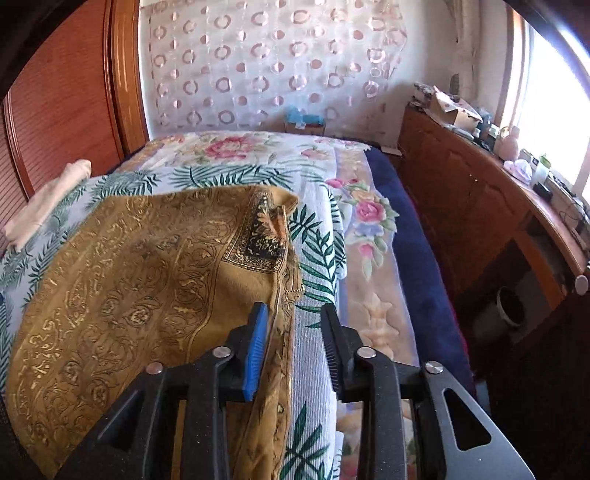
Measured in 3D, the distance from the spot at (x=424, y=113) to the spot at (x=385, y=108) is 35.8 cm.
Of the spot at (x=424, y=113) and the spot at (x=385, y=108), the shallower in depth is the spot at (x=424, y=113).
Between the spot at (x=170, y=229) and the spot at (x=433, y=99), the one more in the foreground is the spot at (x=170, y=229).
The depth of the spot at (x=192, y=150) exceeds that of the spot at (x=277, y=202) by 80.7 cm.
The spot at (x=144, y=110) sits 153.8 cm from the camera.
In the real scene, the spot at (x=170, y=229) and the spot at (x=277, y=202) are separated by 11.2 cm, point to point.
